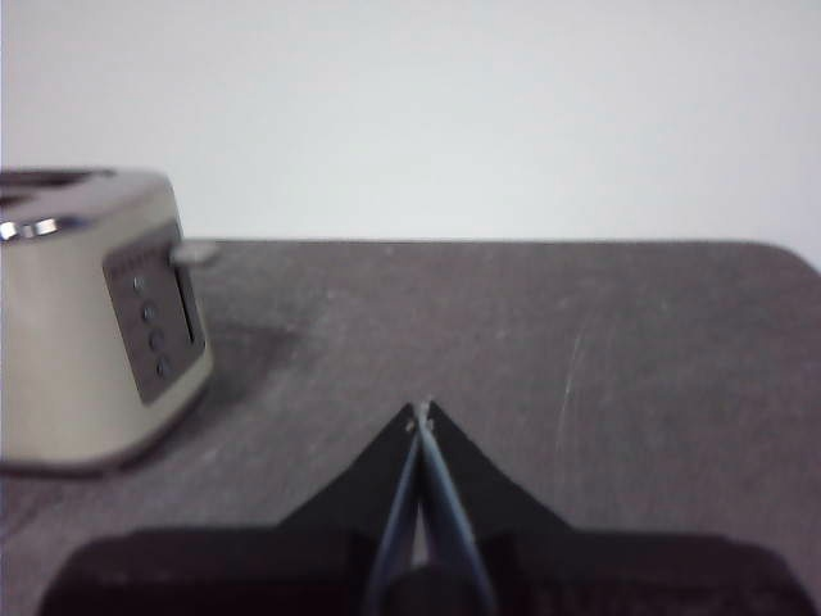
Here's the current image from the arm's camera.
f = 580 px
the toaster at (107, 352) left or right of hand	left
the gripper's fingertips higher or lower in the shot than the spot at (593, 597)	higher
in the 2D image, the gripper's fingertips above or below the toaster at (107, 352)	below
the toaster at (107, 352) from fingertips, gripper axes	left: 19.1 cm / down: 8.2 cm / forward: 21.6 cm
